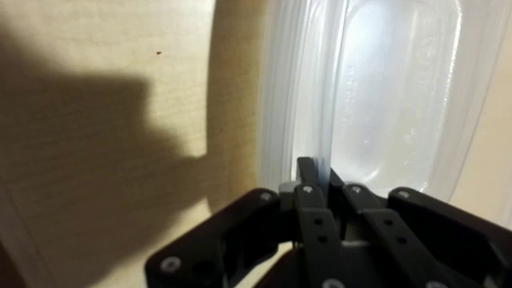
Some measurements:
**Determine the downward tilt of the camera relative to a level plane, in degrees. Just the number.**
63

